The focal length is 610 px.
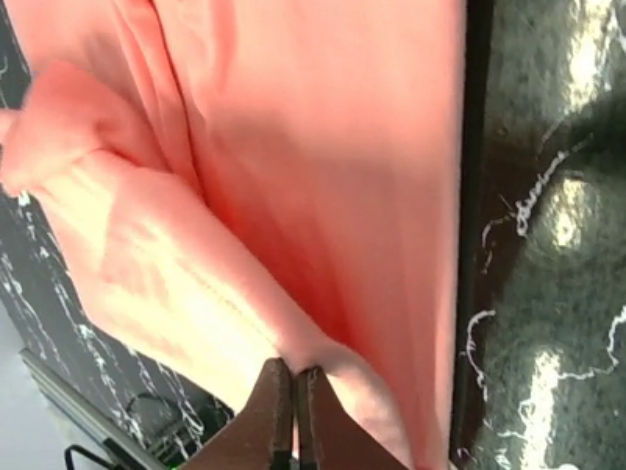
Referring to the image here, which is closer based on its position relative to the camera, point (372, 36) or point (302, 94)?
point (372, 36)

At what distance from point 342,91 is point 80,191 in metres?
0.123

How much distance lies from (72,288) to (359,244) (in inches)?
13.98

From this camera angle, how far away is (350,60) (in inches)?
6.45

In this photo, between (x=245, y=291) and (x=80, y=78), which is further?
(x=80, y=78)

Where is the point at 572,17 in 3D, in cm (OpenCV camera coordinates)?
(5.4, -4.5, 13.2)

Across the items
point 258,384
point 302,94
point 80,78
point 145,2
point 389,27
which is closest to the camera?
point 258,384

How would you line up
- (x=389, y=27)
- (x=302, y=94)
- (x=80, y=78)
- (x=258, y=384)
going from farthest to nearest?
(x=80, y=78) → (x=302, y=94) → (x=389, y=27) → (x=258, y=384)

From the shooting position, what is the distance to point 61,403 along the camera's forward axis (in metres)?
0.762

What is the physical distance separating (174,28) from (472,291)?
5.10 inches

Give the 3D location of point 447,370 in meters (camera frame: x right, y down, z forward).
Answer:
(0.044, 0.045, 0.200)

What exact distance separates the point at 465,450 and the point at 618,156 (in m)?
0.135

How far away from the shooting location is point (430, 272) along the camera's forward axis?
0.595ft

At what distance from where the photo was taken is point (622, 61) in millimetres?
130

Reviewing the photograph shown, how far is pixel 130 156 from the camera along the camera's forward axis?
0.767 feet

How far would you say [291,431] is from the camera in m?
0.103

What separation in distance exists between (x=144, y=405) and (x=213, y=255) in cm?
37.1

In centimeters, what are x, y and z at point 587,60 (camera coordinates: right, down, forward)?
(5.8, -3.7, 13.4)

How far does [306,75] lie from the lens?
176 millimetres

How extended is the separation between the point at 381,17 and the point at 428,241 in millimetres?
61

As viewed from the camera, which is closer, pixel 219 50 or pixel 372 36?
pixel 372 36

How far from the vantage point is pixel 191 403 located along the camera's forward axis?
423 mm

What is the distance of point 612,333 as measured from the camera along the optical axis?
0.528 ft
